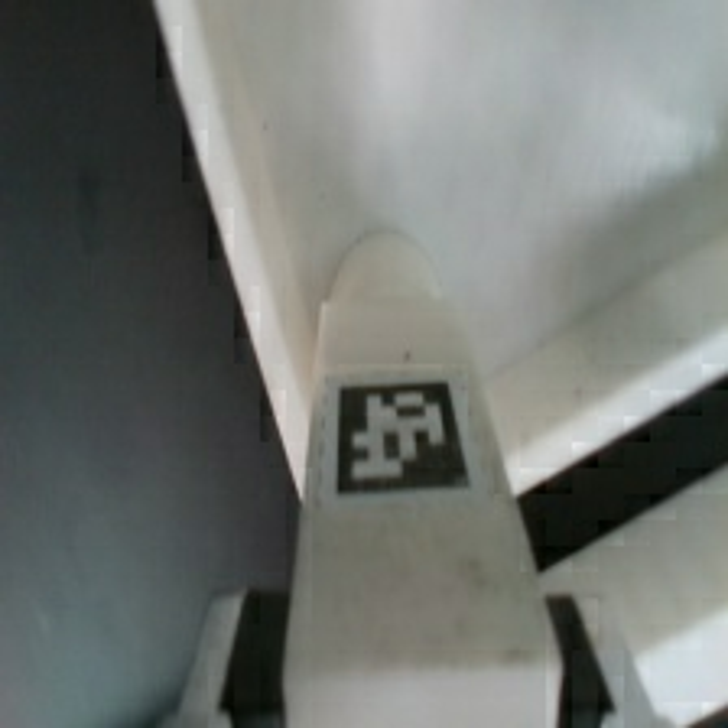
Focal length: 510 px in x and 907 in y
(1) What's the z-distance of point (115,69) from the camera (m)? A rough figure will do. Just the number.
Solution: 0.13
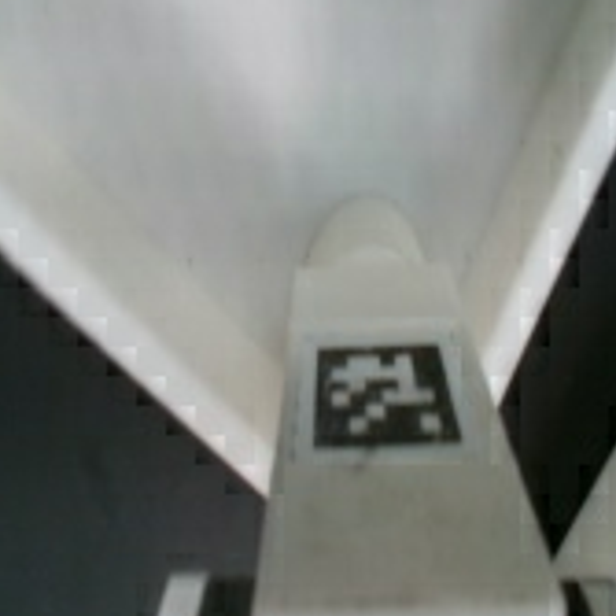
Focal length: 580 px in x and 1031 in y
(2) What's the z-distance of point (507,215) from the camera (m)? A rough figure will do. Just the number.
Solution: 0.14
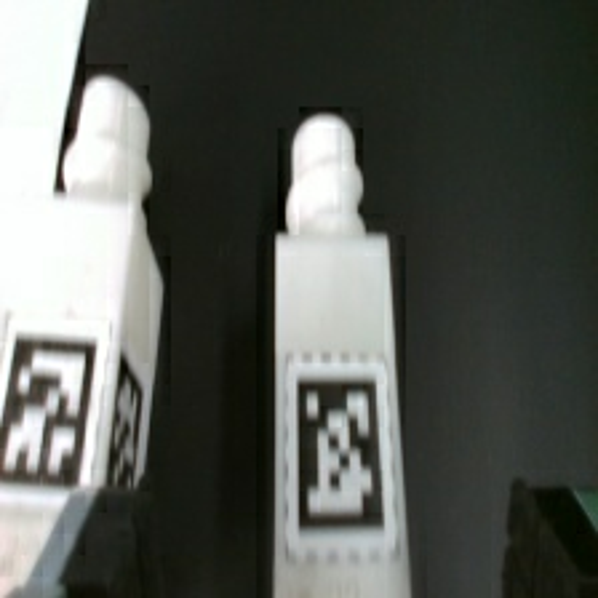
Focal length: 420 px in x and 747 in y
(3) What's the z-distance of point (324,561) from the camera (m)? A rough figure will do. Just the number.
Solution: 0.10
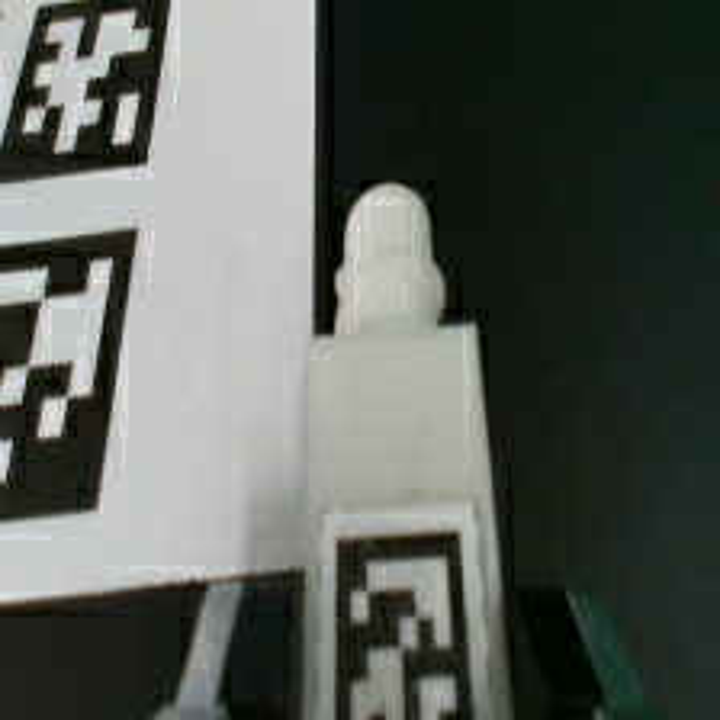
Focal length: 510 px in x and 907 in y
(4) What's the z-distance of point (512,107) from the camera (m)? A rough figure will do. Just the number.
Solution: 0.15
